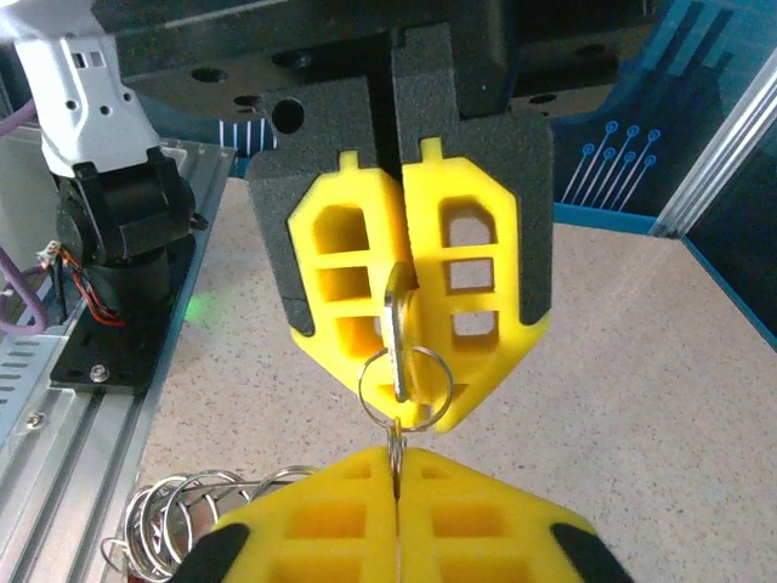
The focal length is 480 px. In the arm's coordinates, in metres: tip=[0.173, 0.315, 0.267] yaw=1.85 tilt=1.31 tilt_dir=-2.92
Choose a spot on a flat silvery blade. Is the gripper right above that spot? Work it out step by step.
Flat silvery blade: at (397, 334)
Where the gripper would land: below the picture
Offset right in the picture ≈ -0.006 m
Offset up in the picture ≈ 0.012 m
Picture right, in the arm's axes = (cos(yaw), sin(yaw)) = (cos(1.85), sin(1.85)) = (-0.276, 0.961)
Picture up, in the arm's axes = (-sin(yaw), cos(yaw)) = (-0.961, -0.276)
Move = offset right × picture right + offset up × picture up = -0.006 × (-0.276, 0.961) + 0.012 × (-0.961, -0.276) = (-0.010, -0.009) m
New position = tip + move = (0.173, 0.315) + (-0.010, -0.009) = (0.163, 0.306) m
Length of the move = √((-0.010)² + (-0.009)²) = 0.013 m
Lined up (within 0.02 m)? 0.013 < 0.02, so yes
